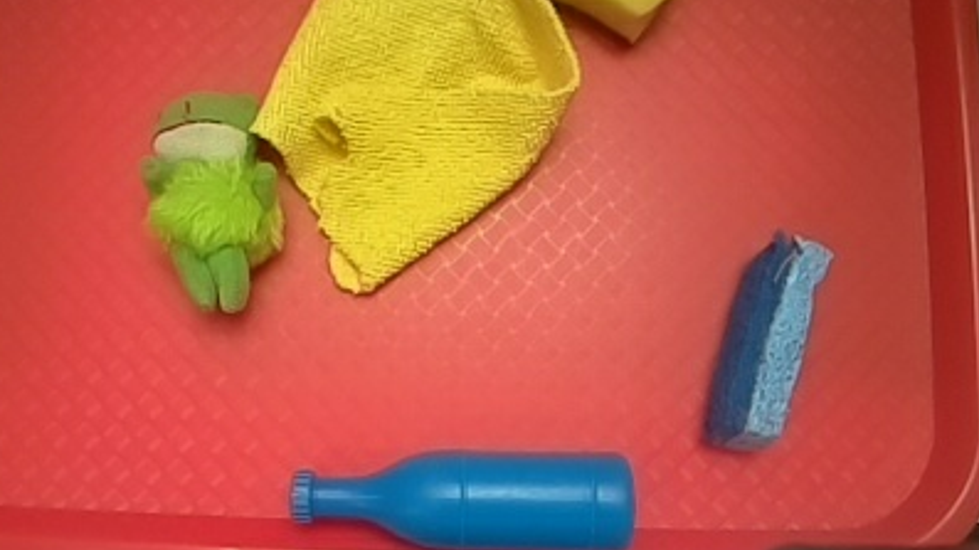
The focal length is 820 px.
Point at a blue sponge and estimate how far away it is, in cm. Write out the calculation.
Position in the image: (770, 339)
Edge pixels: (736, 449), (794, 238)
Apparent size = sqrt((794 - 736)^2 + (449 - 238)^2) = 219 px
Real size: about 7.3 cm
Depth = focal length * real size / apparent size = 820 * 7.3 / 219 = 27.3 cm
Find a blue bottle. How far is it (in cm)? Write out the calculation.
Position in the image: (477, 504)
Edge pixels: (289, 505), (634, 505)
Apparent size = 634 - 289 = 345 px
Real size: about 11.3 cm
Depth = focal length * real size / apparent size = 820 * 11.3 / 345 = 26.9 cm
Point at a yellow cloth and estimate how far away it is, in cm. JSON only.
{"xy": [425, 99], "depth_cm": 29.4}
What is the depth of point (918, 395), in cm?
28.5
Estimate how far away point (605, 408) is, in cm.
29.0
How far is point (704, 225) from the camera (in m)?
0.297
